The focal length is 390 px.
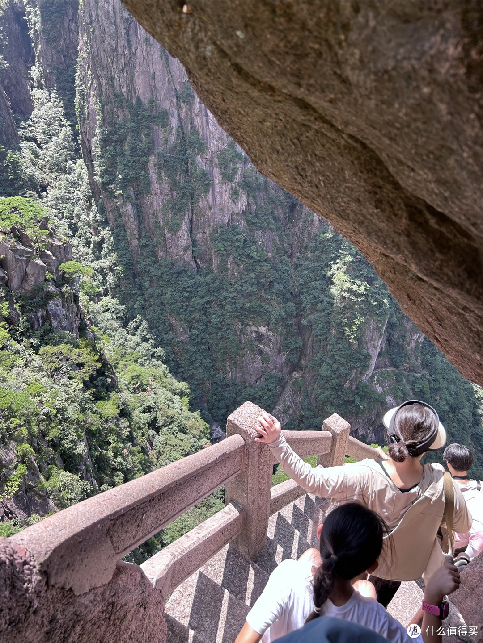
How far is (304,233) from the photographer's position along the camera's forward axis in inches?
1168

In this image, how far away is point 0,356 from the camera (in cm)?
1046

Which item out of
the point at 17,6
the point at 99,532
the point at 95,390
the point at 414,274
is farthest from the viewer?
the point at 17,6

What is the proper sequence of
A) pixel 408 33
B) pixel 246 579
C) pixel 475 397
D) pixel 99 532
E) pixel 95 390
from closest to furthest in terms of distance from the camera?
1. pixel 408 33
2. pixel 99 532
3. pixel 246 579
4. pixel 95 390
5. pixel 475 397

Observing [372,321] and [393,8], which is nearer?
[393,8]

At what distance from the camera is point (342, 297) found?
1020 inches

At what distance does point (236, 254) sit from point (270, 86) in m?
26.8

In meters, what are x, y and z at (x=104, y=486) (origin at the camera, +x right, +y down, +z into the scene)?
(-4.14, 4.99, 11.67)

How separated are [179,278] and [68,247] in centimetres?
1211

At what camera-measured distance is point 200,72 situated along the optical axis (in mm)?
1257

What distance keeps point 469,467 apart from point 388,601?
1099 millimetres

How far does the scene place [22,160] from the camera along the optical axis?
27.2 m

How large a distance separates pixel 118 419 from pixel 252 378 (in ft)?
47.1

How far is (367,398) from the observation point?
2455 centimetres

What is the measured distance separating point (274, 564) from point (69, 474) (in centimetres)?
848

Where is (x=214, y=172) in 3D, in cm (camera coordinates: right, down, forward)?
(-190, -1067, 2764)

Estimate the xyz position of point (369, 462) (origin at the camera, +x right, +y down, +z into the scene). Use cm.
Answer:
(58, 64, 175)

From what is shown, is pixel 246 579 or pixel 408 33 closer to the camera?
pixel 408 33

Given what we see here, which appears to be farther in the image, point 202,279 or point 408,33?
point 202,279

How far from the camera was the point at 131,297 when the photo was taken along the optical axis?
27.9 m

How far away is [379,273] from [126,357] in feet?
71.5

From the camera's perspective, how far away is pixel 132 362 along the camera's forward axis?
21719mm

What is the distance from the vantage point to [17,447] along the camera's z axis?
865 cm
